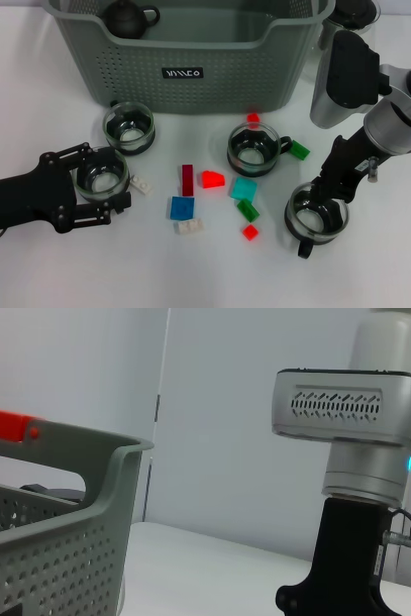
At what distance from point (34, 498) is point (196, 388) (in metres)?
0.493

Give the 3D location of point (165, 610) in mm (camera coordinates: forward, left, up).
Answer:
(646, 42, -156)

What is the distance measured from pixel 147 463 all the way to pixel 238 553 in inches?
8.48

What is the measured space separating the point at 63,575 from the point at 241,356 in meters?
0.628

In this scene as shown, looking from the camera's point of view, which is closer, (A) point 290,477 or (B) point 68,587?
(B) point 68,587

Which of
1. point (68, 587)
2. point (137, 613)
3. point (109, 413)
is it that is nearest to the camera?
point (68, 587)

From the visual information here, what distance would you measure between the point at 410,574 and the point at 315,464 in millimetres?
204

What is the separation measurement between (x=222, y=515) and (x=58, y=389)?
0.347 meters

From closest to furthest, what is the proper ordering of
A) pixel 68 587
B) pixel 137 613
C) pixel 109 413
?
pixel 68 587 < pixel 137 613 < pixel 109 413

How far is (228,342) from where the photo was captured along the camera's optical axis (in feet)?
3.079

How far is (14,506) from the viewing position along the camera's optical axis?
20.17 inches

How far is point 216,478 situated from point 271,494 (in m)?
0.089

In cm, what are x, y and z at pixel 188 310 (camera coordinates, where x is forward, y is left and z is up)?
(95.4, 2.7, 23.5)

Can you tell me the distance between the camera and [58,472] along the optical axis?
77.1 centimetres

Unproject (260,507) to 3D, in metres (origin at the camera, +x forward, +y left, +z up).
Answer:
(0.943, -0.085, -0.070)

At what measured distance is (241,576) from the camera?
0.786m

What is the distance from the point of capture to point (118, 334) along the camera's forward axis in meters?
0.843

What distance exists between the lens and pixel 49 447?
0.499 m

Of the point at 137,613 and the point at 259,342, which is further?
the point at 259,342

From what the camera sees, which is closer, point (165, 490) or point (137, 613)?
point (137, 613)

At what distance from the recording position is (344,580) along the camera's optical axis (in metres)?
0.413

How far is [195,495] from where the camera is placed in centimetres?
97.5

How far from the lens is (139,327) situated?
894 millimetres
